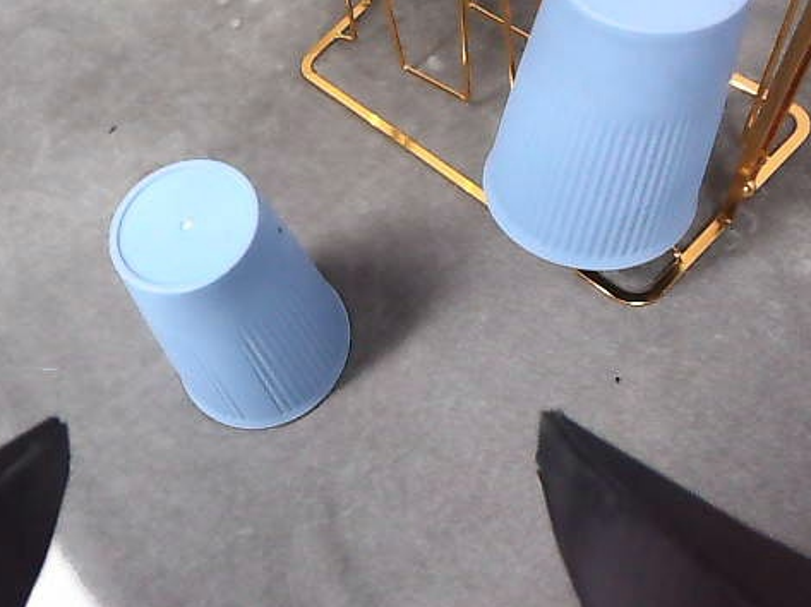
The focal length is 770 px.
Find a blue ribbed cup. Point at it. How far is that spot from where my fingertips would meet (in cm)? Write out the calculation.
Where the fingertips would meet: at (309, 440), depth ~ 12.3 cm
Blue ribbed cup: at (616, 107), depth ~ 22.3 cm
Ahead = object depth - fingertip depth = 22.3 - 12.3 = 10.0 cm
Right of the fingertips ~ 8.9 cm
Down from the fingertips ~ -7.2 cm
Straight-line distance = sqrt(ahead**2 + right**2 + down**2) = sqrt(10.0**2 + 8.9**2 + (-7.2)**2) = 15.2 cm
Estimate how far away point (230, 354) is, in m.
0.29
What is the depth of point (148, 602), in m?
0.32
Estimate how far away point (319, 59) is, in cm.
44.1
